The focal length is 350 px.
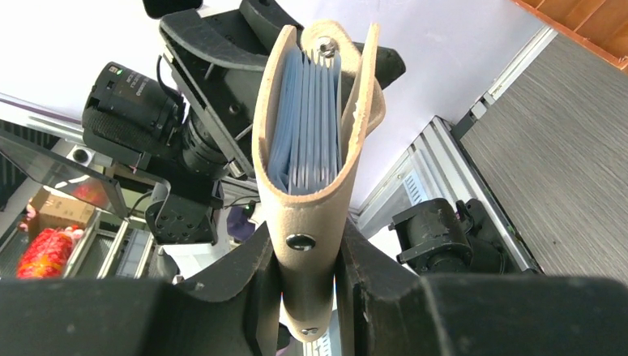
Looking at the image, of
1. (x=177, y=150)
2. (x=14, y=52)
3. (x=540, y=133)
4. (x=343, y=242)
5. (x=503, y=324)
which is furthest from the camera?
(x=14, y=52)

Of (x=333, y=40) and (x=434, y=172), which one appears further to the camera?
(x=434, y=172)

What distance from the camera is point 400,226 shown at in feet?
1.370

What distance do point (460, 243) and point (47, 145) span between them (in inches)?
27.05

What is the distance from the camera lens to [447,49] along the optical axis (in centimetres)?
58.5

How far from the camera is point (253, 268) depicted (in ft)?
0.284

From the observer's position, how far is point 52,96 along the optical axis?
23.18 inches

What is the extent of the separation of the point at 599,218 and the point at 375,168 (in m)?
0.432

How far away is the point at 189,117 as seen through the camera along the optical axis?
0.864 ft

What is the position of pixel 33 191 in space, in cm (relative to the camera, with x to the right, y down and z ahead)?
(-303.4, 15.0, 375.7)

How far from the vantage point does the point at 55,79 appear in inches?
22.40

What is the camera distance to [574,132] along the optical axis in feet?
1.360

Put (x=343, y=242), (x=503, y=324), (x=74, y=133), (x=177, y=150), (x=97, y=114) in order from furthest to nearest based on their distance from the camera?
(x=74, y=133) → (x=177, y=150) → (x=97, y=114) → (x=343, y=242) → (x=503, y=324)

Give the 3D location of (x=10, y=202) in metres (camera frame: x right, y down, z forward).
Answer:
(-3.171, 0.255, 3.633)

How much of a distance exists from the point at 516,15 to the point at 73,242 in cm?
416.6

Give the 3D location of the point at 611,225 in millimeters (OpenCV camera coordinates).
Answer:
(301, 48, 350)

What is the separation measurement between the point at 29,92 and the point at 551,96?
0.800 metres

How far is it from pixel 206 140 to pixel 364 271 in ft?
0.659

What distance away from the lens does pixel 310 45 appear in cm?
10.9

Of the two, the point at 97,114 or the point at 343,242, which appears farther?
the point at 97,114

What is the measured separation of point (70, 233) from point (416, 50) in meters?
4.063

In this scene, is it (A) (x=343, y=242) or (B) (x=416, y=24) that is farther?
(B) (x=416, y=24)

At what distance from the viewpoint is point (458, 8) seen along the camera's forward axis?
0.542 metres
